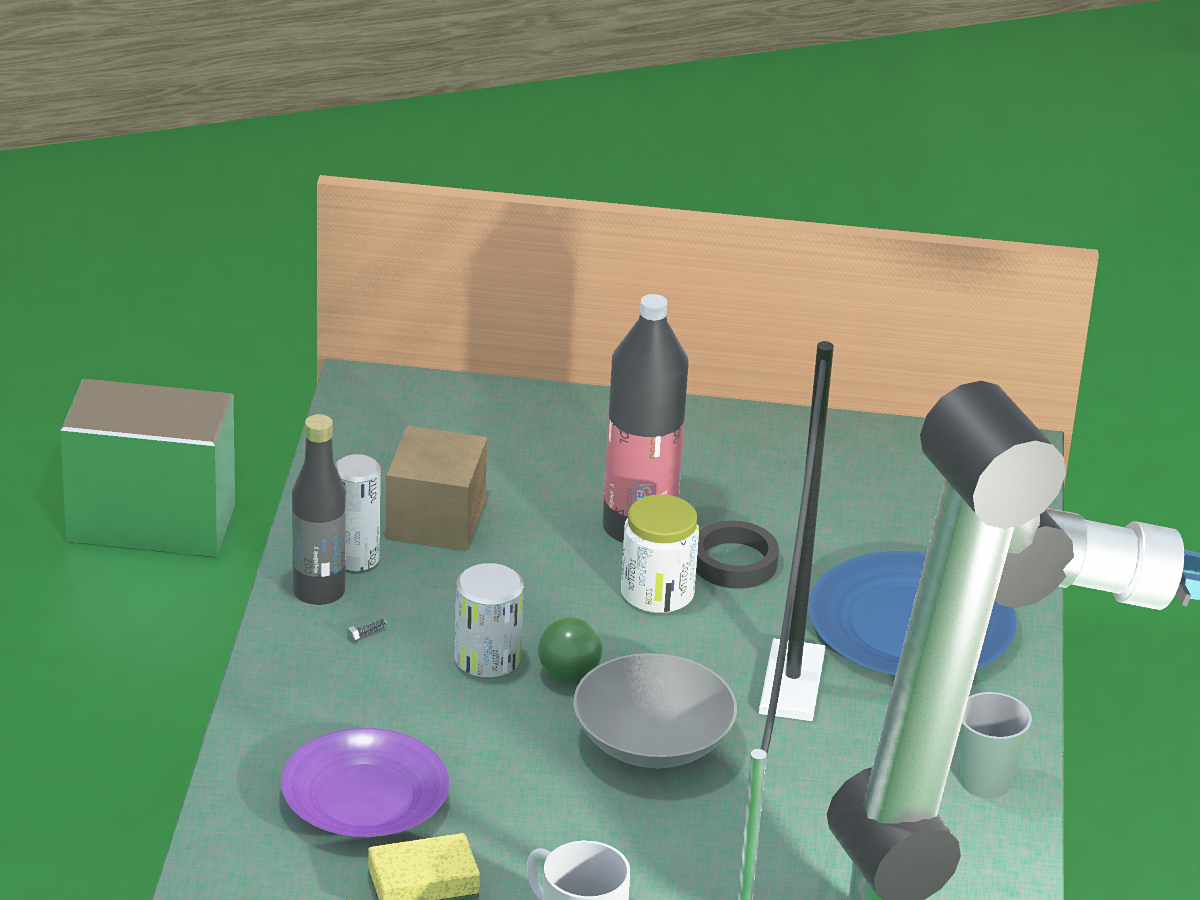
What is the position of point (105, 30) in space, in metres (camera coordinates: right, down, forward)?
(-0.844, -0.716, 5.950)

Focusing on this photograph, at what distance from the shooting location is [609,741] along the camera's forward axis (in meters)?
3.771

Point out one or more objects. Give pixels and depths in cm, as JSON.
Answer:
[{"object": "bolt", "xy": [364, 630], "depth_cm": 390.3}, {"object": "bowl", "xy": [654, 709], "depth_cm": 382.0}]

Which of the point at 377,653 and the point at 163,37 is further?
the point at 163,37

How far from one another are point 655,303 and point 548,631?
39.6 centimetres

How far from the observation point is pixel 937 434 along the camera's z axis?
318.4 centimetres

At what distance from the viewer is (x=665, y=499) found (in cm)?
395.9

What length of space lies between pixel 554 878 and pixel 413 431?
757 mm

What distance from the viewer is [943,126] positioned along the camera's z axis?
623.4cm

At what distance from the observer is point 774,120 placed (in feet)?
20.418

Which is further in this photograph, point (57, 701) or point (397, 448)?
point (57, 701)

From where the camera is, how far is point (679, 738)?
378.3 centimetres

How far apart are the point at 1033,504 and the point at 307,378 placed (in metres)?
2.464

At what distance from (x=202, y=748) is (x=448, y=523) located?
453 millimetres

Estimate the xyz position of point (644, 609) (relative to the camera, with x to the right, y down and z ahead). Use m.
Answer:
(0.051, 0.181, 3.965)

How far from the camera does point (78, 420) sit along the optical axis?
4.994 m

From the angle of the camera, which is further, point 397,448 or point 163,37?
point 163,37

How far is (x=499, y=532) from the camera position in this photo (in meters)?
4.085
